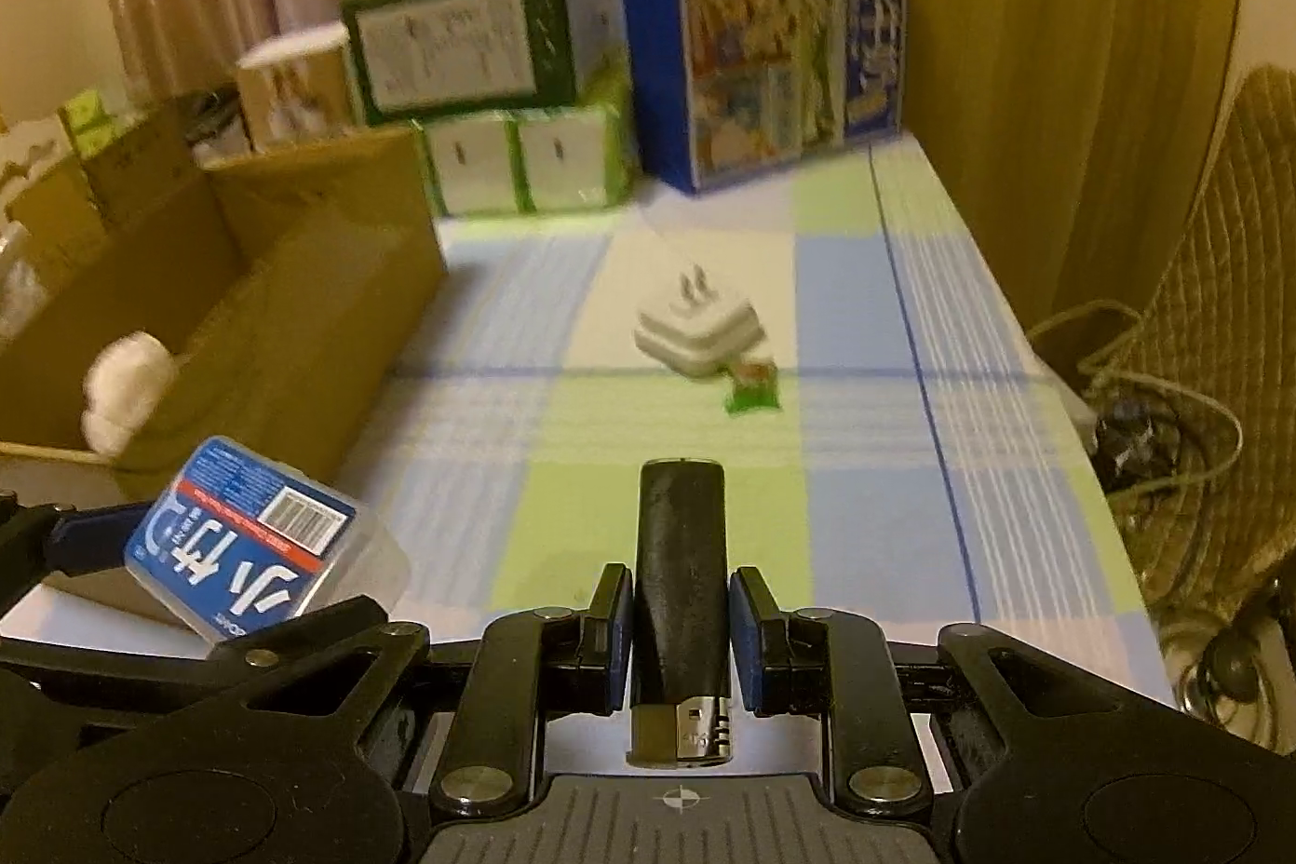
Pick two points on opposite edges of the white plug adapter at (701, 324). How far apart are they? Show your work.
True span ≈ 6.0 cm
Edges: (670, 370), (724, 292)
Span in the image = sqrt((724 - 670)^2 + (370 - 292)^2) = 95 px
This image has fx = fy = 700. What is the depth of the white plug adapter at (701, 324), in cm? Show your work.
Distance from the camera = focal length * true span / span in the image = 700 * 6.0 / 95 = 44.2 cm
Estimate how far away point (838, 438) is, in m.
0.379
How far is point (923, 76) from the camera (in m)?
0.699
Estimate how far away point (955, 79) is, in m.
0.696
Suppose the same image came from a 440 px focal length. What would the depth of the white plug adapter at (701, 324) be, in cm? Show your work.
Distance from the camera = focal length * true span / span in the image = 440 * 6.0 / 95 = 27.8 cm
